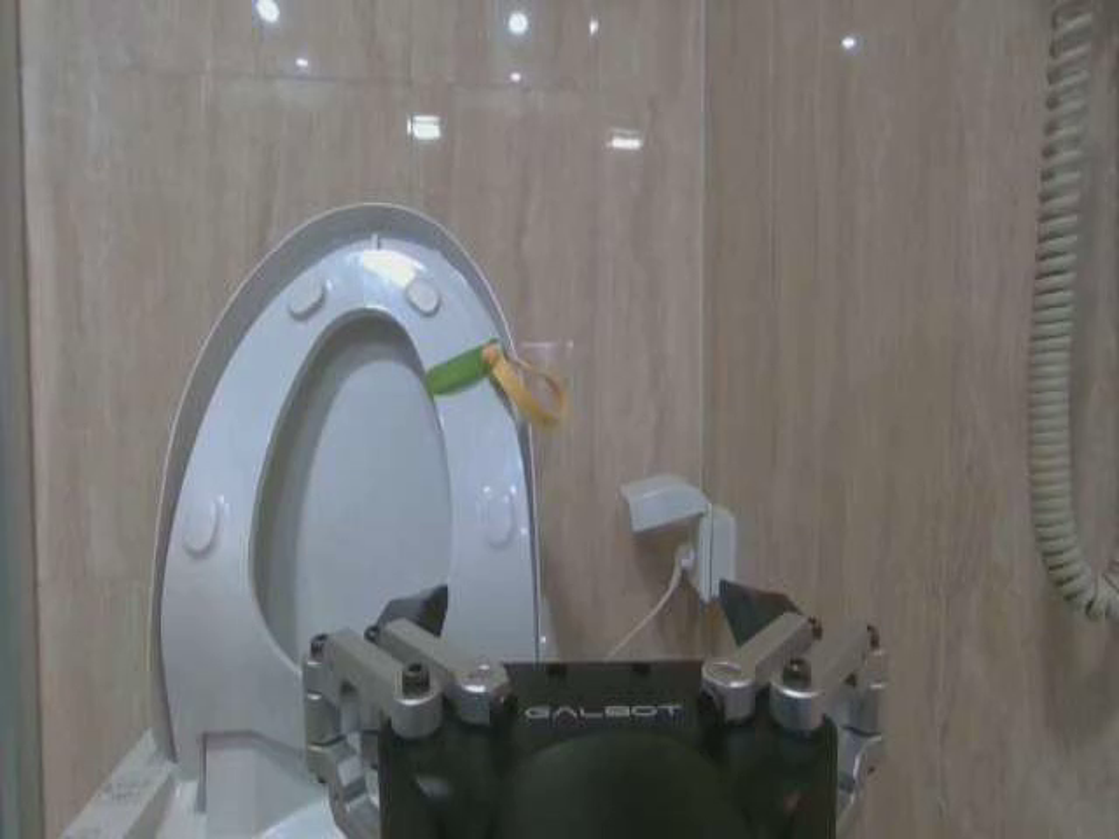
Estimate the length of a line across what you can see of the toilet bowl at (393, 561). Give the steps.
Real span ~ 38.1 cm
Edges: (161, 502), (539, 599)
Span in pixels = sqrt((539 - 161)**2 + (599 - 502)**2) = 390 px
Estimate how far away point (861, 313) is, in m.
0.53
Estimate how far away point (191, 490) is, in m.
0.56
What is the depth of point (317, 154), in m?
0.89
